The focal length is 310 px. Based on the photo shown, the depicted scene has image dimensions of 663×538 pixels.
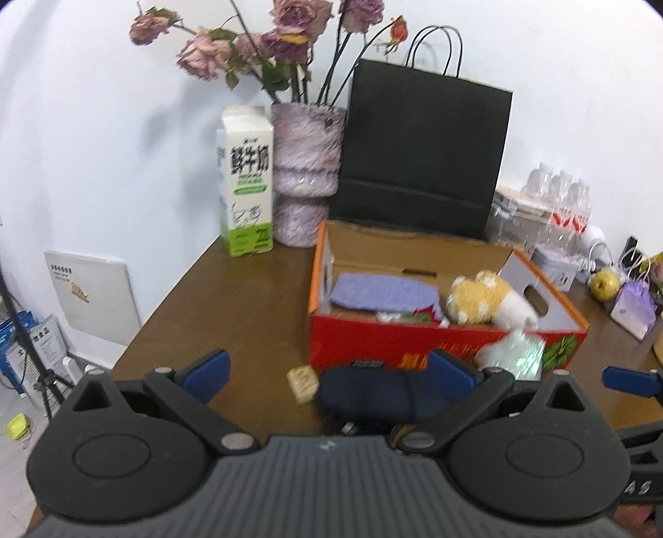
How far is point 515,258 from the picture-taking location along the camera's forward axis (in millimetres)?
446

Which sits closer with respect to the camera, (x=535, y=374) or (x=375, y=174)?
(x=535, y=374)

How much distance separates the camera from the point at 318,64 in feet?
1.532

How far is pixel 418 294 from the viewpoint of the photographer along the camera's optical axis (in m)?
0.396

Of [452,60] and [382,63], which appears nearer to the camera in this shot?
[382,63]

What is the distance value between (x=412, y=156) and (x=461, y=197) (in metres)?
0.105

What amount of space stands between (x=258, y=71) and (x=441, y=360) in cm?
45.9

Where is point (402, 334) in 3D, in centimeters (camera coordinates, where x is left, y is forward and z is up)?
(-6.3, 26.0, -5.1)

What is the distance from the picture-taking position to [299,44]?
0.298 m

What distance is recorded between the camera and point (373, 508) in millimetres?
40

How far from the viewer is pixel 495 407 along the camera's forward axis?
7.5 cm

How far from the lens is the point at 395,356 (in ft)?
0.903

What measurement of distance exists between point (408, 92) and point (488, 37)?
0.257 m

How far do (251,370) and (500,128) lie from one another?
1.570 feet

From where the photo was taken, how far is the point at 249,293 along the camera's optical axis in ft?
1.303

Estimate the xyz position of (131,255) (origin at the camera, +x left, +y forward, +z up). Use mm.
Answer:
(523, 701, 52)

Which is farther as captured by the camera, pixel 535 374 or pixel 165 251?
pixel 165 251

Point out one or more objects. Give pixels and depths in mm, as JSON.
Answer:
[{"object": "small beige block", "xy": [304, 377], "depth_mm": 268}, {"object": "navy pouch", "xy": [364, 391], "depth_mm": 230}, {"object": "yellow-and-white plush", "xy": [485, 298], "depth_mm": 352}, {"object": "black paper bag", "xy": [419, 157], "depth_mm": 443}, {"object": "purple cloth", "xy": [381, 291], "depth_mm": 395}, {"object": "milk carton", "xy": [247, 190], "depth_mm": 437}]
